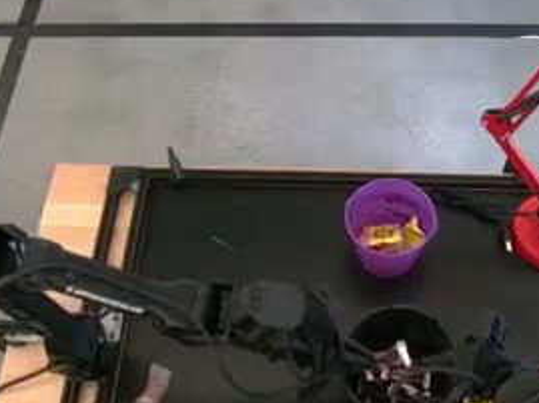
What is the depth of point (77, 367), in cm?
92.4
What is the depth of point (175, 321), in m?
0.747
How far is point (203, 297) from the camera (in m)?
0.773
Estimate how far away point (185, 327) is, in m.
0.751
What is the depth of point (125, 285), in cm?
73.0
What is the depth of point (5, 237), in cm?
72.3
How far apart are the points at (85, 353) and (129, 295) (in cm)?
23.5
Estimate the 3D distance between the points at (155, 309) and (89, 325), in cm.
23.0
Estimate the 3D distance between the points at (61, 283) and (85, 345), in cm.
24.1
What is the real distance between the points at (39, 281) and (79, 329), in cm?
25.1
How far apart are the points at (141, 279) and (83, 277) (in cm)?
6.4
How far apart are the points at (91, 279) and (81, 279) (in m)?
0.011
